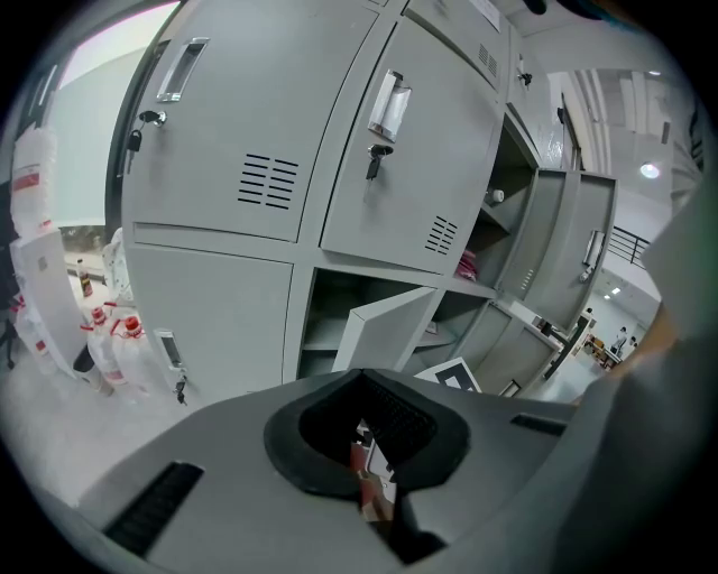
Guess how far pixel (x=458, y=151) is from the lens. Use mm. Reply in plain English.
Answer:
Roughly 218 millimetres from the viewpoint.
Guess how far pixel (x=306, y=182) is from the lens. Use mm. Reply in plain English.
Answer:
Roughly 186 millimetres from the viewpoint.
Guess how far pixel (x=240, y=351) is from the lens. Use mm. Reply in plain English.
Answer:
Roughly 257 millimetres from the viewpoint.
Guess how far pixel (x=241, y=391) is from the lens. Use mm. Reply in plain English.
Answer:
Roughly 301 millimetres from the viewpoint.
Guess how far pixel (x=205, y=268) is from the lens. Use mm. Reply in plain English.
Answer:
Roughly 184 millimetres from the viewpoint.
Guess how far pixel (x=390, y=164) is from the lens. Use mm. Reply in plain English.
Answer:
Roughly 196 millimetres from the viewpoint.
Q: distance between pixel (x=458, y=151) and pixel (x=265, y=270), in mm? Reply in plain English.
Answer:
Just about 364 millimetres.
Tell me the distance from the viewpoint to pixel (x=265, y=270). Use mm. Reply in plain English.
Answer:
Looks like 218 millimetres.
